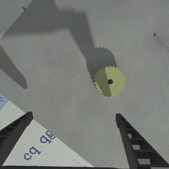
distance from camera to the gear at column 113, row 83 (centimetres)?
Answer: Around 18.9 centimetres.
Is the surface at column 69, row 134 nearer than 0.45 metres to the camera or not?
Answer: yes
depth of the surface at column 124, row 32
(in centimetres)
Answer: Roughly 20.4 centimetres.
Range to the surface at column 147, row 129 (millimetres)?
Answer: Roughly 224 millimetres.
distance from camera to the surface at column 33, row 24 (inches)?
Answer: That's 7.8 inches.
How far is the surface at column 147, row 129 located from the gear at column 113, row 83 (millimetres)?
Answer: Around 104 millimetres, point to point.
